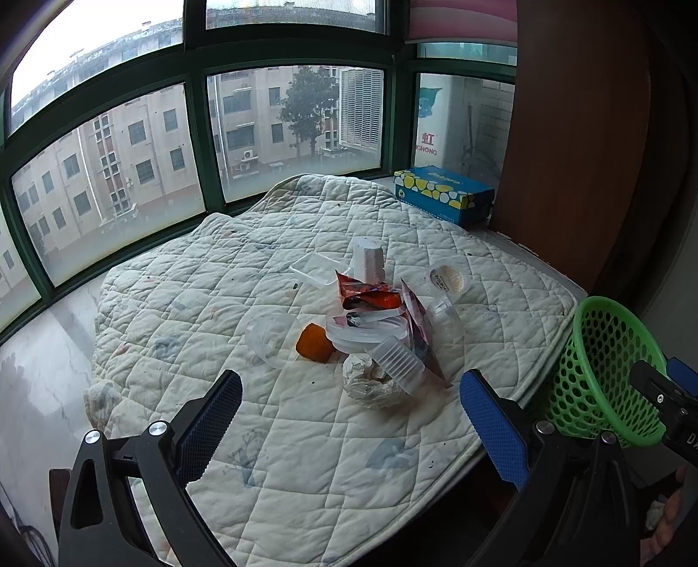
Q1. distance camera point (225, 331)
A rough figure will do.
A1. 35 cm or so.

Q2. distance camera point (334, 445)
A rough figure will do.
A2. 24 cm or so.

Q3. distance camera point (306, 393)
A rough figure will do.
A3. 29 cm or so.

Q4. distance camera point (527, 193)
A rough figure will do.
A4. 46 cm or so.

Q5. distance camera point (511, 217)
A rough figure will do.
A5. 52 cm or so.

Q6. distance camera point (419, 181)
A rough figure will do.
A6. 60 cm or so.

